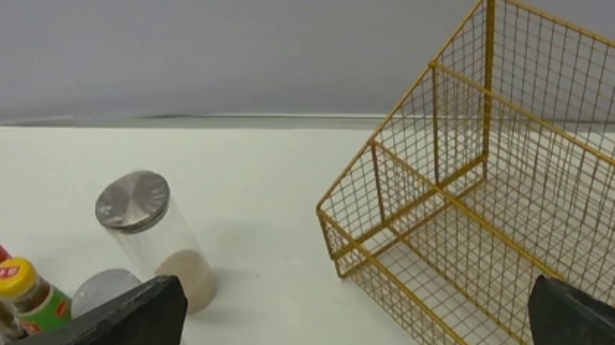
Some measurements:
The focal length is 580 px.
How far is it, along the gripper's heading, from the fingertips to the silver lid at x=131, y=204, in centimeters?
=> About 25.5 cm
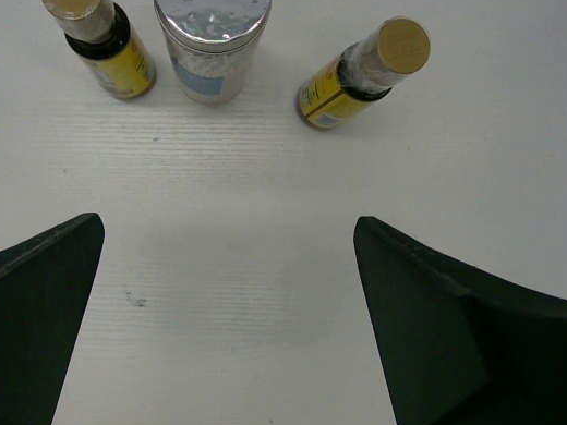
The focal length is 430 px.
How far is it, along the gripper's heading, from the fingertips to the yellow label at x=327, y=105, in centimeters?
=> About 13.7 cm
